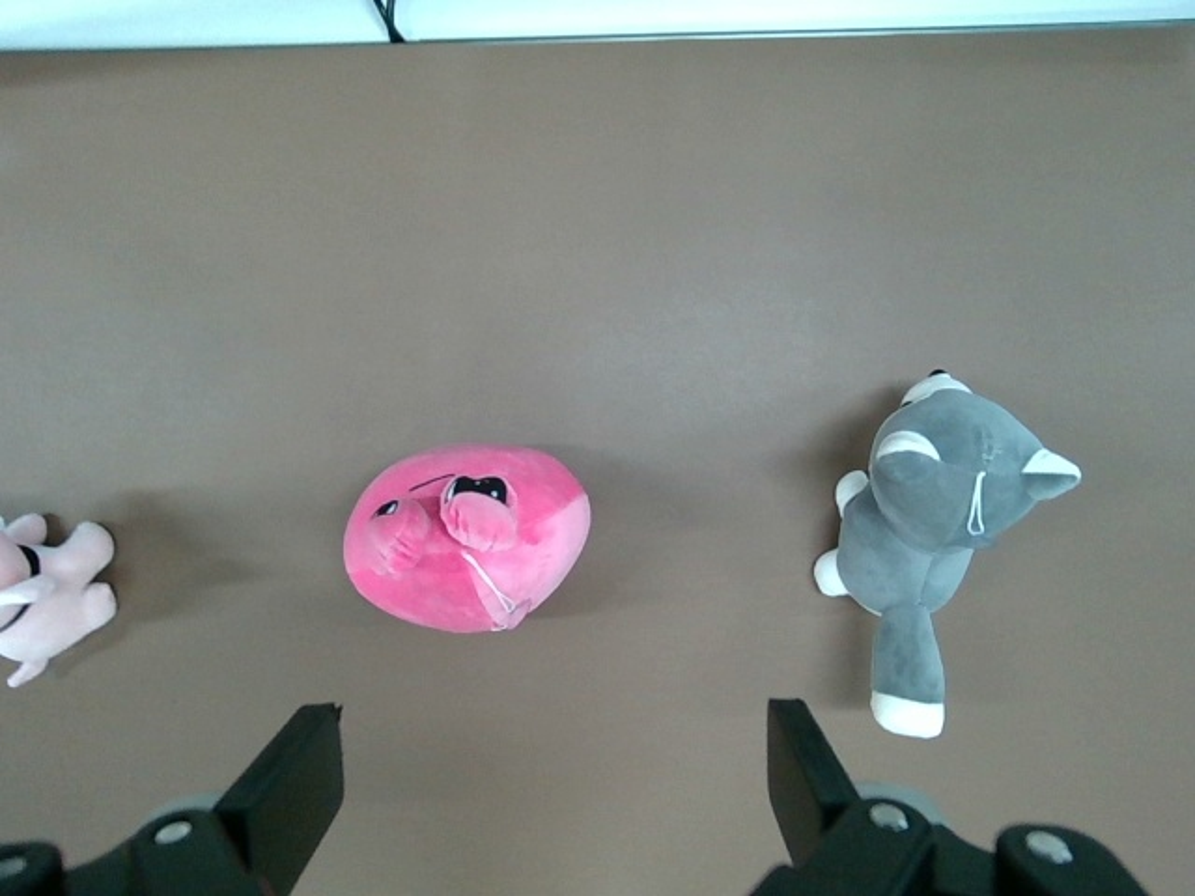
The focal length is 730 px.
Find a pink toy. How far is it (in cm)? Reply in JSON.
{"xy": [467, 532], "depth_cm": 45.9}
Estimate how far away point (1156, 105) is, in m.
0.624
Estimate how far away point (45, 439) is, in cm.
64.3
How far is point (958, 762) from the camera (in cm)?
65.6
